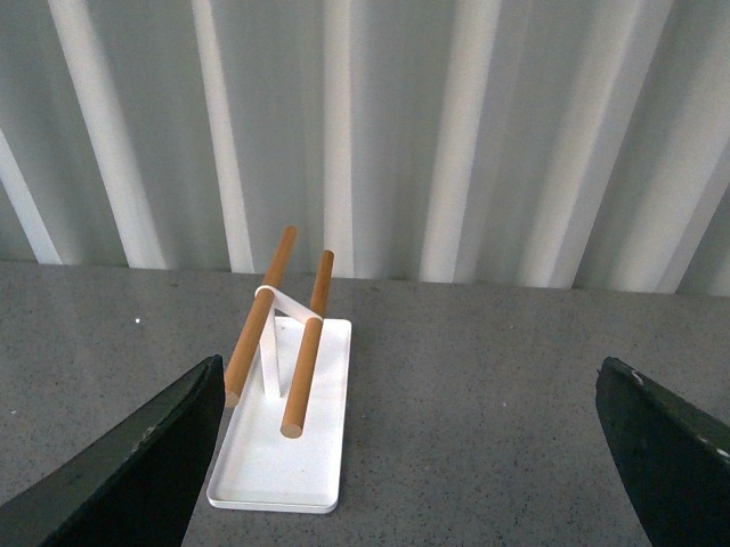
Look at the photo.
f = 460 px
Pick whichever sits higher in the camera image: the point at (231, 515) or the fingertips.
the fingertips
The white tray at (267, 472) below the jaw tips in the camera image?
yes
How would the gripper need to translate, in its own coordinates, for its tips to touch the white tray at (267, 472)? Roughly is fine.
9 cm left, 27 cm down, 18 cm forward
